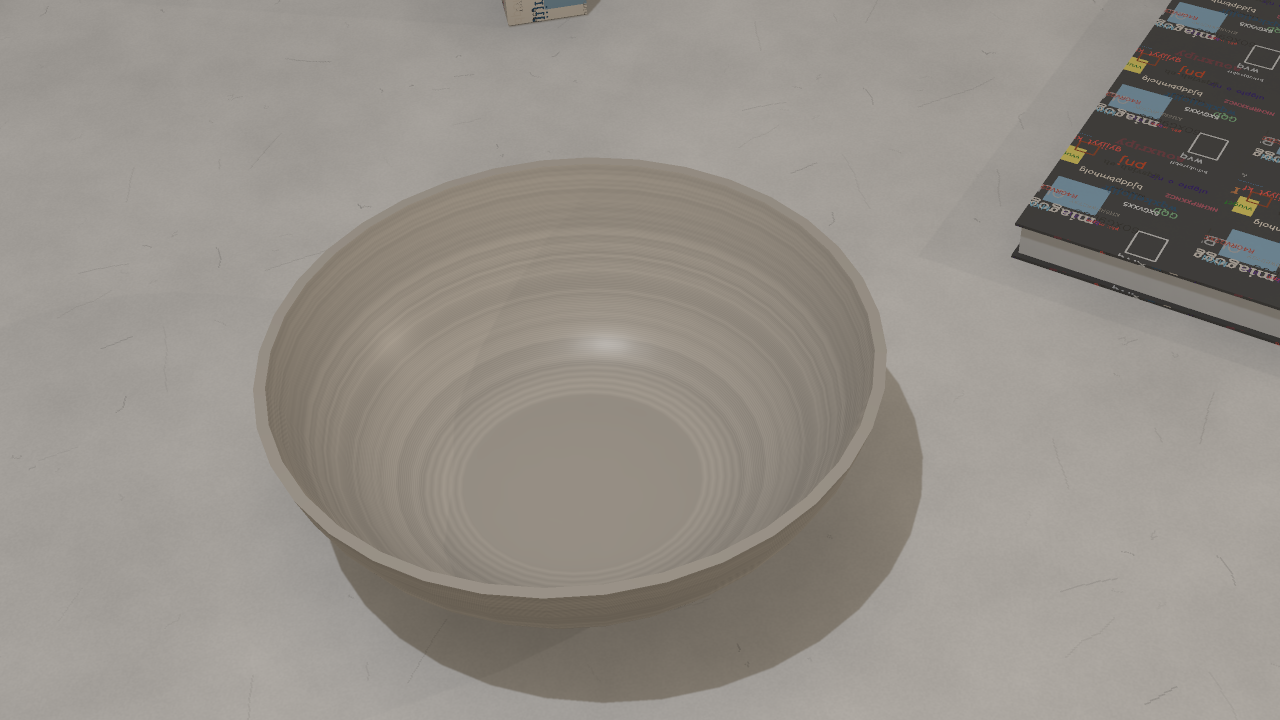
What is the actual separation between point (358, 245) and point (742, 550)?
153 mm

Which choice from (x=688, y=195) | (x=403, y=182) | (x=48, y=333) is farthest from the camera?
(x=403, y=182)

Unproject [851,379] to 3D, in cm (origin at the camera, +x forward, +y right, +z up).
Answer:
(47.5, 5.5, -0.5)

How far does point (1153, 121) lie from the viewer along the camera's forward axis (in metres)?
0.587

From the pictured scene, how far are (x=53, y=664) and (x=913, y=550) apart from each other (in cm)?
22.3

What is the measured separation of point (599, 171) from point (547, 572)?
11.9cm

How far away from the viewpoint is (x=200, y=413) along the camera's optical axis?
0.531m

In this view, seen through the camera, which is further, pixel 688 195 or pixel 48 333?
pixel 48 333

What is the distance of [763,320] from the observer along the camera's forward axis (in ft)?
1.681

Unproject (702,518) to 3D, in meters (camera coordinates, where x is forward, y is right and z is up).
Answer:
(0.487, 0.017, -0.042)

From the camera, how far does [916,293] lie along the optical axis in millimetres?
554

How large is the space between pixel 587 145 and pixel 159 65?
16.5 centimetres

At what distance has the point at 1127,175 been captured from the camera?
568 millimetres

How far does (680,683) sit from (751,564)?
45 mm

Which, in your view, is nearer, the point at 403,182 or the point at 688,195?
the point at 688,195

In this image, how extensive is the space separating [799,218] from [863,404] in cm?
6.7

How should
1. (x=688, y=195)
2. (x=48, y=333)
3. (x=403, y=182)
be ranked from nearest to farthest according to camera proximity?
1. (x=688, y=195)
2. (x=48, y=333)
3. (x=403, y=182)

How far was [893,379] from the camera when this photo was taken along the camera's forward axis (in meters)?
0.528

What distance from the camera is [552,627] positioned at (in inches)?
16.96

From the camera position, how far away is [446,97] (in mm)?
638

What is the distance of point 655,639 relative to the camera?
465 millimetres

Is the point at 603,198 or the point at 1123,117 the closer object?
the point at 603,198

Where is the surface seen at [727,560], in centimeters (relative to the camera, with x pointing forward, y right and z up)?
(41.5, 2.0, -4.5)
